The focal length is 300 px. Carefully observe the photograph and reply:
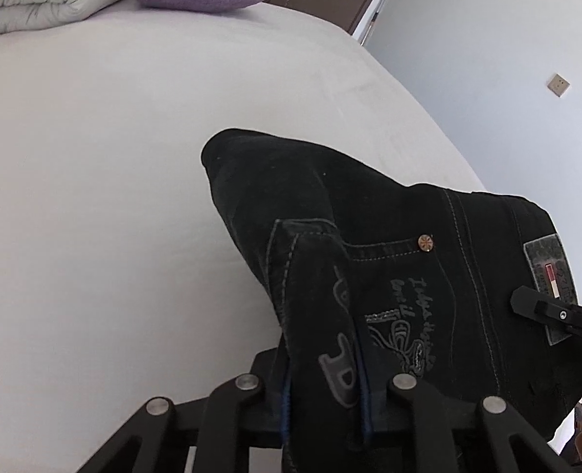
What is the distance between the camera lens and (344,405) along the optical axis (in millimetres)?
75

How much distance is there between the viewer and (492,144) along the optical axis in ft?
3.588

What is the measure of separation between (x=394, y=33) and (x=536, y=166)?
4.818ft

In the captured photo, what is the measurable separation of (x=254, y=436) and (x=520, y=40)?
159.5 centimetres

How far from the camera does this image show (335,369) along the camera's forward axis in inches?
3.22

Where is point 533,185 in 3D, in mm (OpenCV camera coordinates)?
(975, -217, 909)

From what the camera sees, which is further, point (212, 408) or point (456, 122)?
point (456, 122)

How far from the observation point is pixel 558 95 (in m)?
0.726

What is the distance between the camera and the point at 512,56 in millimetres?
894

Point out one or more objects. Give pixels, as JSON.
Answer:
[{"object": "white bed", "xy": [78, 201]}]

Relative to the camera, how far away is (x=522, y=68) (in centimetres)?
86.2

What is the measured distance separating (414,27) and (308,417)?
2189 mm

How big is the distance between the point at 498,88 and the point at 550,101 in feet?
0.963

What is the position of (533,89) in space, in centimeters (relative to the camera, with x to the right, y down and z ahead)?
(99.8, -63.8, 83.6)

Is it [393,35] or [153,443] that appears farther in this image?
[393,35]

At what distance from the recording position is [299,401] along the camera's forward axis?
0.077m

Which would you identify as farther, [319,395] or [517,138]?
[517,138]

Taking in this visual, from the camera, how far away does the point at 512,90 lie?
93.8 cm
